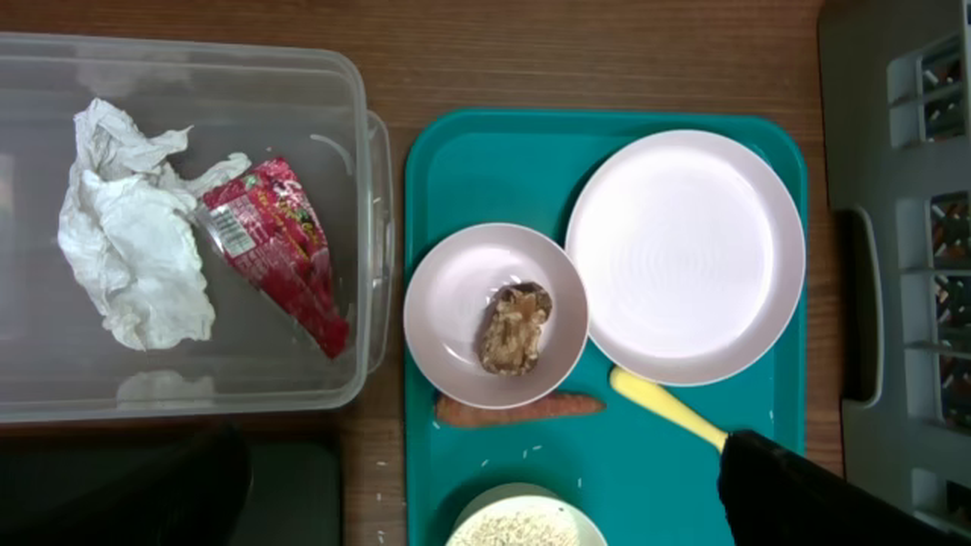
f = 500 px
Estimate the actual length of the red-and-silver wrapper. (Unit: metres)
Approximately 0.131 m.
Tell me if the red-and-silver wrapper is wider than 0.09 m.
Nope
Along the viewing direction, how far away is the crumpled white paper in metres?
Estimated at 0.301 m.
